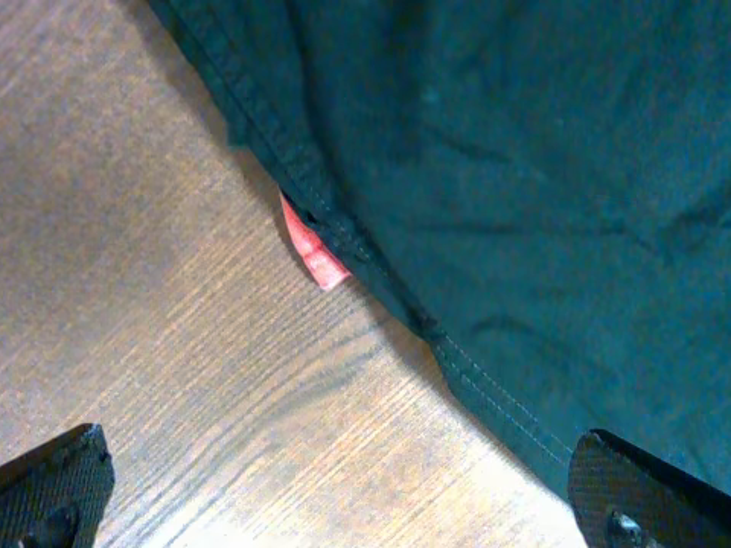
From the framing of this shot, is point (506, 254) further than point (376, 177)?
Yes

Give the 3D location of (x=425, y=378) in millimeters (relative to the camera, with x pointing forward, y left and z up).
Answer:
(219, -26, -46)

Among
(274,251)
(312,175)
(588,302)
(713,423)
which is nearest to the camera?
(312,175)

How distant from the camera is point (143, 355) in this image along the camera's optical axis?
0.197m

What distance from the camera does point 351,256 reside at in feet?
0.605

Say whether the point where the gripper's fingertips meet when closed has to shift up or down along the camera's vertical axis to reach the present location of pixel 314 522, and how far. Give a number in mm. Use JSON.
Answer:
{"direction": "down", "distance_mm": 79}

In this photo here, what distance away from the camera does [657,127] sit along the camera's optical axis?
21.4 centimetres

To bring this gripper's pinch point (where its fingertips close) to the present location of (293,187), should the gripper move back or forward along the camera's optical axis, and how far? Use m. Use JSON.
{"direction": "forward", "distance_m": 0.082}

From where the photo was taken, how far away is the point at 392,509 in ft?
0.751

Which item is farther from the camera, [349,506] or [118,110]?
[349,506]

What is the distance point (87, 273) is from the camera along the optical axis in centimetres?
18.7

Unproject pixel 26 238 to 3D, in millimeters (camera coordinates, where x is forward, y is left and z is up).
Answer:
(181, 129, 14)

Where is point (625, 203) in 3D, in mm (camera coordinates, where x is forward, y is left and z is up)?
(217, -111, 30)

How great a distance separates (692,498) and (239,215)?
0.164 m

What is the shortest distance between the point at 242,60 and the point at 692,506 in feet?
0.547

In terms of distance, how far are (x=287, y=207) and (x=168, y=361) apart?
8.1cm

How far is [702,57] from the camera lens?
21.2 cm

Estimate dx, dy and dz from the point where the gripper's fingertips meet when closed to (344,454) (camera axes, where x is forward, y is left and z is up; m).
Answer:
(0.125, 0.004, -0.046)

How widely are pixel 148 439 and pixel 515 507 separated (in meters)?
0.172

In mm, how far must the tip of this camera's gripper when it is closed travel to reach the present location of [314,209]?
102

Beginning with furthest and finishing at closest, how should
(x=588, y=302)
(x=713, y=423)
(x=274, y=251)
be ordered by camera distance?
(x=713, y=423), (x=588, y=302), (x=274, y=251)

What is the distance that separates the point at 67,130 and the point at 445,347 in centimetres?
16.6

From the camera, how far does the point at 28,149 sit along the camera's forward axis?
6.90 inches

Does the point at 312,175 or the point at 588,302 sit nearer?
the point at 312,175

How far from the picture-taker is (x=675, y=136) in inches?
8.49

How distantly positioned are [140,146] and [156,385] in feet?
0.316

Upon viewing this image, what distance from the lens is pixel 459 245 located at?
20.0 cm
